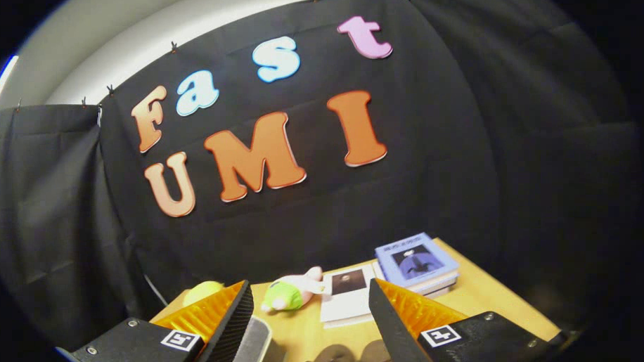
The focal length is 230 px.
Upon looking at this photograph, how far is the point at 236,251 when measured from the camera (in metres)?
0.881

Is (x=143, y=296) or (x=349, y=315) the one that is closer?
(x=349, y=315)

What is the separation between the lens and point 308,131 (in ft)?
2.724

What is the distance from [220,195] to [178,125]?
0.418m

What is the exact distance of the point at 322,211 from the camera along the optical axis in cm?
85.6

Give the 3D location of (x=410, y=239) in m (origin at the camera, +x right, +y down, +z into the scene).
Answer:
(0.258, 0.190, 0.611)

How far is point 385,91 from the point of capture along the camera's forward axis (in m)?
0.814

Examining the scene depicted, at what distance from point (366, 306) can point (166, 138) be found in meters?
1.060

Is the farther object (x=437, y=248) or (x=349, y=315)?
(x=437, y=248)

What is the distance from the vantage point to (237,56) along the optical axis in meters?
0.817

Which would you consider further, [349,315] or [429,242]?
[429,242]

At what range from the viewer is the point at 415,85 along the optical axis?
0.798 m

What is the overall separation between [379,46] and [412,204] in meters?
0.765

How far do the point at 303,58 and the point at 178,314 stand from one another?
3.193 ft

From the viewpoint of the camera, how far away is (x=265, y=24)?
2.626 ft

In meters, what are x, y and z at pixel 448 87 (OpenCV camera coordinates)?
(0.522, -0.439, 0.767)

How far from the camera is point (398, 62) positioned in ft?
2.626

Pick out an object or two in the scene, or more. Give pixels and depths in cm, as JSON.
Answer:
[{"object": "blue cover", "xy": [415, 261], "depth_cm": 49.4}, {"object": "yellow-green ball", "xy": [202, 292], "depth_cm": 60.1}, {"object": "white booklet", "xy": [349, 296], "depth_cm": 52.6}]
